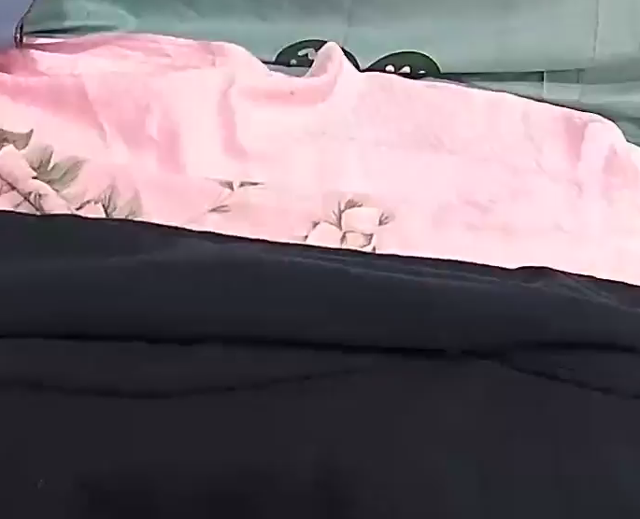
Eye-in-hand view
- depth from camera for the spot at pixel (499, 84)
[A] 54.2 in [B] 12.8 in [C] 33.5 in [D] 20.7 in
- [D] 20.7 in
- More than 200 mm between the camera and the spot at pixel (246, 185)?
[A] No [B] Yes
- [B] Yes
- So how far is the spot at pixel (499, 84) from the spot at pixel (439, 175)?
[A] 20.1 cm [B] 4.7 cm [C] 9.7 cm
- [A] 20.1 cm
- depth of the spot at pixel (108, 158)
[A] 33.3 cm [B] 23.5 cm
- [A] 33.3 cm
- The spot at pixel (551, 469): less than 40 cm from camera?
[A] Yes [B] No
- [A] Yes
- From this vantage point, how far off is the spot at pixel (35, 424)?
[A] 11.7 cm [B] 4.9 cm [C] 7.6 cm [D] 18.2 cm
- [D] 18.2 cm
